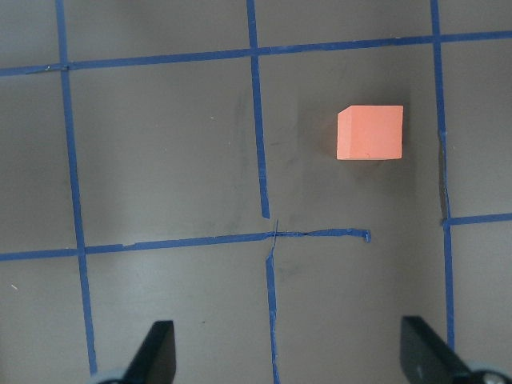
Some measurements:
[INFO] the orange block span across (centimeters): 7.5
